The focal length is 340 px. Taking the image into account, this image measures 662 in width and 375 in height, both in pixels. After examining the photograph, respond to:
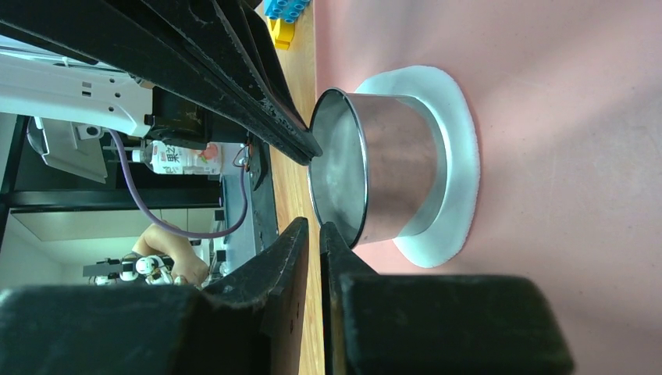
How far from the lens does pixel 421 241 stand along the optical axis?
0.493 feet

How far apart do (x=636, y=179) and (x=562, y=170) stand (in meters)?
0.018

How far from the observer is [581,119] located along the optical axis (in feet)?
0.300

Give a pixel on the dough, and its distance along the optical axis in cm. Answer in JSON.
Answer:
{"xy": [463, 156], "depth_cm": 12.8}

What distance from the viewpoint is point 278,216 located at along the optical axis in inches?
15.60

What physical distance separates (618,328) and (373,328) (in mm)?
89

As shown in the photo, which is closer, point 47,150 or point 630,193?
point 630,193

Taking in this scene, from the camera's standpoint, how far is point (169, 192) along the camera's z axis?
371.8cm

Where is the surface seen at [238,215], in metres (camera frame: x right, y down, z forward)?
(-0.178, 0.059, 0.668)

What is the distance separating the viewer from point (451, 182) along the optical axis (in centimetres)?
13.3

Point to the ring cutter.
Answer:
[398, 172]

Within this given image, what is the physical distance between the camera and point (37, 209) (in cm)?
344.9

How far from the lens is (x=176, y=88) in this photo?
12.6 centimetres

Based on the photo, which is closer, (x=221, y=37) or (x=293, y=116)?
(x=221, y=37)

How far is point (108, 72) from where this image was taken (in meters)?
0.386

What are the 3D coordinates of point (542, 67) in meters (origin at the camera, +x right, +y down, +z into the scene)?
(0.066, -0.036, 0.102)

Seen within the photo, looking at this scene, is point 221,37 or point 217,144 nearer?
point 221,37

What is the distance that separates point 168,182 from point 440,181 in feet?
13.397

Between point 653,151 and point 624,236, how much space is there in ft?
0.070
